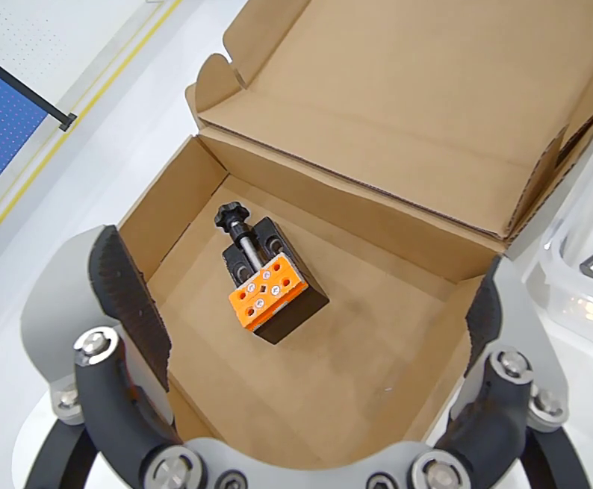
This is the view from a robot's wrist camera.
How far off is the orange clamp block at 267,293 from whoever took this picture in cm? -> 26.2
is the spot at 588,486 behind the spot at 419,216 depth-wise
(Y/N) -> N
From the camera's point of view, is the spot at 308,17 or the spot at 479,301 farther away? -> spot at 308,17
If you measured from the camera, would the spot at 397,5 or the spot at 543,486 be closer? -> spot at 543,486
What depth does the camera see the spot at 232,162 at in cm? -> 36.8
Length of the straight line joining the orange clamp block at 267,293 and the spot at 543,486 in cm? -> 20.3
